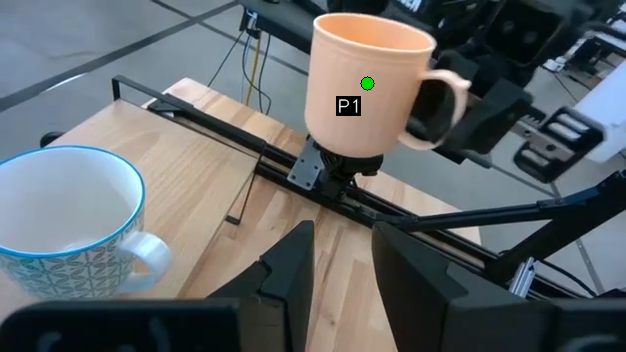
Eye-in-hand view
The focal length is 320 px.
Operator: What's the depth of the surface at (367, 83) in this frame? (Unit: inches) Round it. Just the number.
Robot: 8
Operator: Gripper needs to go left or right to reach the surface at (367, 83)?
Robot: right
